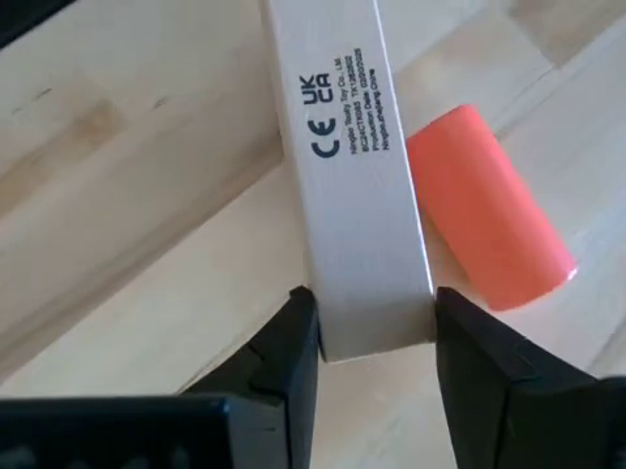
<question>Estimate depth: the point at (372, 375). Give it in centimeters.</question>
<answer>~14.4 centimeters</answer>
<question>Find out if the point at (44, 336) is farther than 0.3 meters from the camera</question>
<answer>no</answer>
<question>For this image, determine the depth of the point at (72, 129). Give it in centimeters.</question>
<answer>~15.4 centimeters</answer>
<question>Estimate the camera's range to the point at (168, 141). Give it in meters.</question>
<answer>~0.154 meters</answer>
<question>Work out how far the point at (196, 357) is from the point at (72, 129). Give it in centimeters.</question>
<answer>~9.3 centimeters</answer>
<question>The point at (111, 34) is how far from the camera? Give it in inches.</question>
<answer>~6.3 inches</answer>
